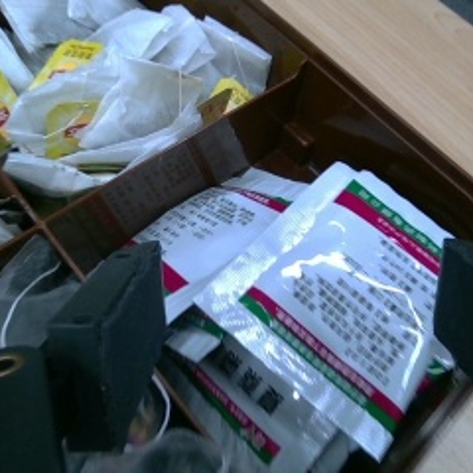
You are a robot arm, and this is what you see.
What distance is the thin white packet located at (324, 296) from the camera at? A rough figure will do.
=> 14 centimetres
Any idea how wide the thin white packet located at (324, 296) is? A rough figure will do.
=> 6 centimetres
